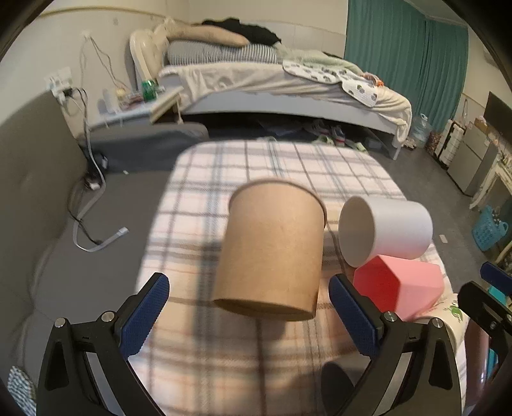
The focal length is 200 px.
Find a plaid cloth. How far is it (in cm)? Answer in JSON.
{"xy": [205, 360], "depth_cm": 12.7}
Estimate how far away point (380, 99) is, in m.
1.01
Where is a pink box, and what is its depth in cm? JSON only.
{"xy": [402, 286], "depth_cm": 10.2}
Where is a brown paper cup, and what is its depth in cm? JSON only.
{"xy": [269, 269], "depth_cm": 10.8}
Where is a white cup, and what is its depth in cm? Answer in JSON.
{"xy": [374, 226], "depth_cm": 14.1}
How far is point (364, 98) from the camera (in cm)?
102.2
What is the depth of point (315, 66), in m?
1.19
